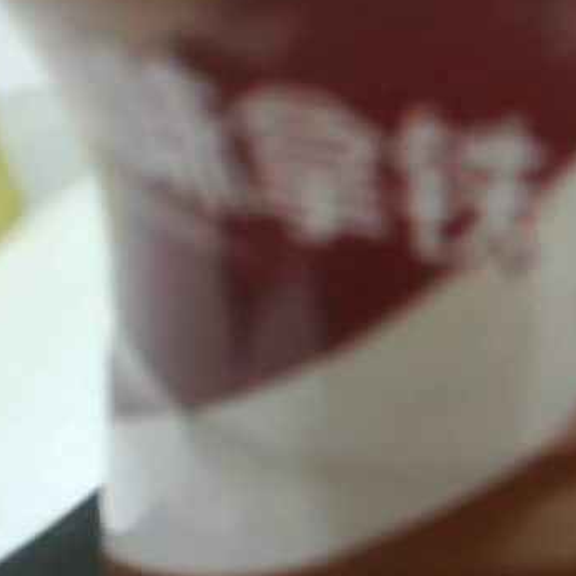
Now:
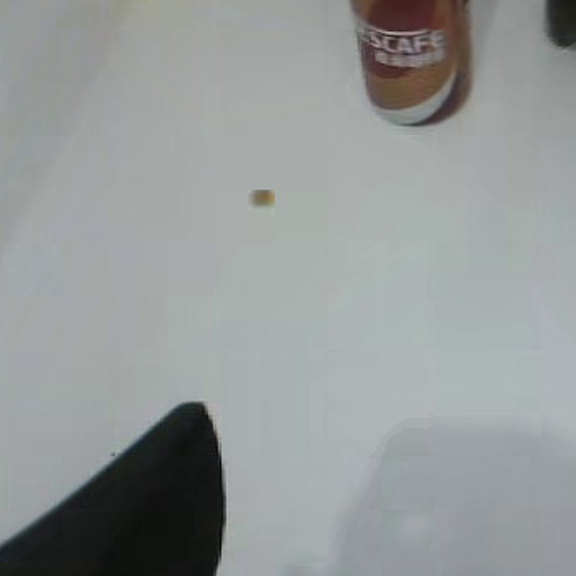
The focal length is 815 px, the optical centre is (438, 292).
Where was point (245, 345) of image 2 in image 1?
out of view
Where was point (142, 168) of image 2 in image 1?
out of view
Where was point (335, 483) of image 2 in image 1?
out of view
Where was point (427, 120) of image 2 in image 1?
out of view
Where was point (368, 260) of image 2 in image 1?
out of view
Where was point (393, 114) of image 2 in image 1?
out of view
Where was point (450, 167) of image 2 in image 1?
out of view
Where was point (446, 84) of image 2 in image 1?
out of view
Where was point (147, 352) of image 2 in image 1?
out of view
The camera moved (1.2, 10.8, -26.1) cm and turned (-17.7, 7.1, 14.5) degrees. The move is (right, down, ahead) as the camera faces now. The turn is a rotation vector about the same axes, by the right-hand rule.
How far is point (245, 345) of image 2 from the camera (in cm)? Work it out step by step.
In image 1: out of view, so can't triangulate
Estimated depth ≈ 32.8 cm
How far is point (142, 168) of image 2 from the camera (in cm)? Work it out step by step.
In image 1: out of view, so can't triangulate
Estimated depth ≈ 38.0 cm
